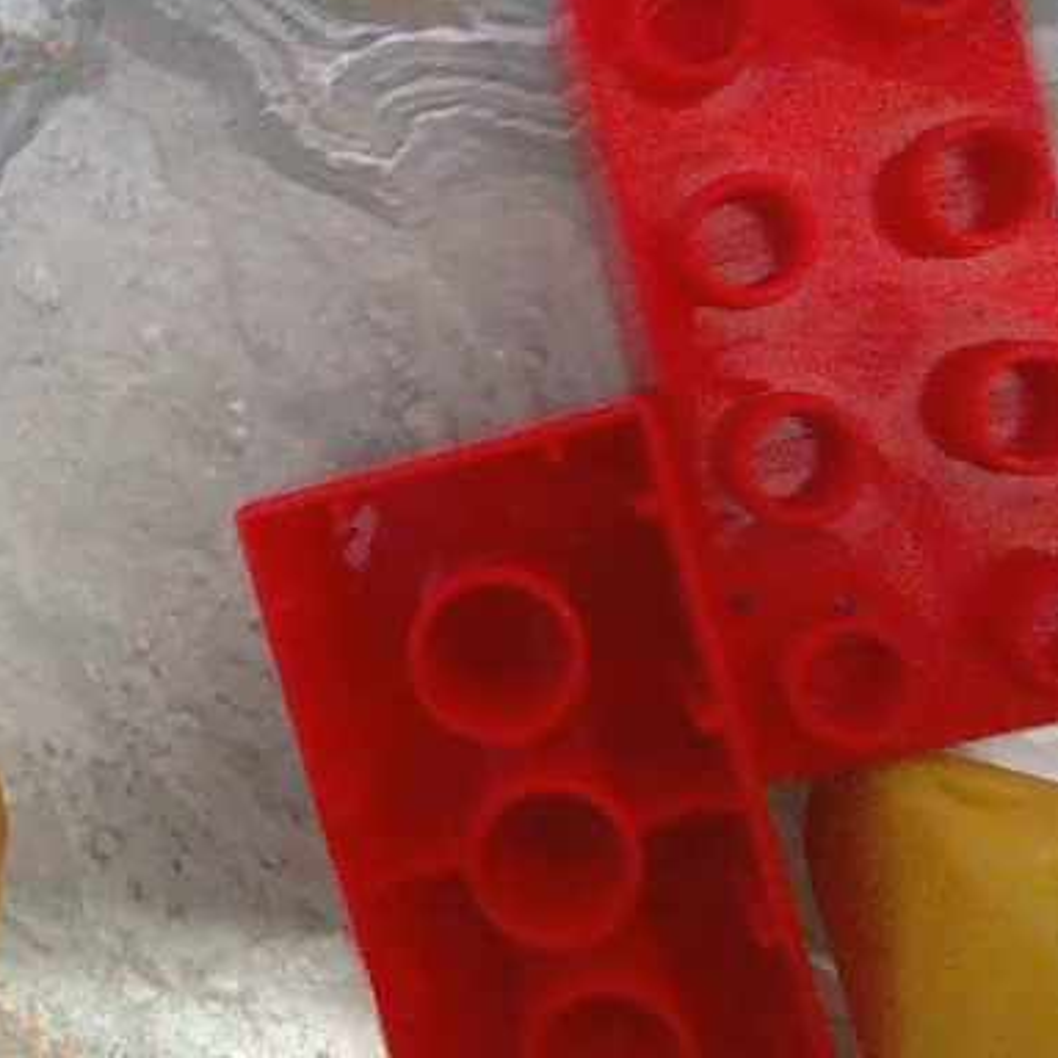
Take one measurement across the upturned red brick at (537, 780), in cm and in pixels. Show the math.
Real size ≈ 3.0 cm
Endpoints: (326, 839), (717, 731)
Size in the image = sqrt((717 - 326)^2 + (839 - 731)^2) = 406 px
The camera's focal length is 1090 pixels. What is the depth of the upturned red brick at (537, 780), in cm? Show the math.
Depth = focal length * real size / size in the image = 1090 * 3.0 / 406 = 8.1 cm
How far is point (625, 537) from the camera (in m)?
0.082
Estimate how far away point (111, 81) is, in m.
0.103
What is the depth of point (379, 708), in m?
0.083
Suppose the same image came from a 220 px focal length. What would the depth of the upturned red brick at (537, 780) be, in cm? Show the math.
Depth = focal length * real size / size in the image = 220 * 3.0 / 406 = 1.6 cm
